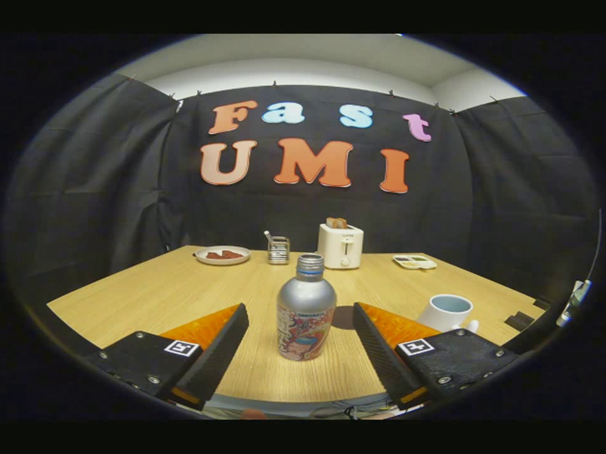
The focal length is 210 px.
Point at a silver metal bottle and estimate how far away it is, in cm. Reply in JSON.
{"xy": [307, 309], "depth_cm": 18.8}
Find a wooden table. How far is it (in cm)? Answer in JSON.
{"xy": [157, 297], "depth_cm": 35.0}
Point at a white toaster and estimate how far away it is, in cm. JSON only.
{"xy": [341, 245], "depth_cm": 59.5}
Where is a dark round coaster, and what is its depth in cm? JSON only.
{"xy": [346, 317], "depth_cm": 32.6}
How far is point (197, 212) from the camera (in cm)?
87.0
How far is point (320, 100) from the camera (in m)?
0.728
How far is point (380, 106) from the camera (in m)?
0.706
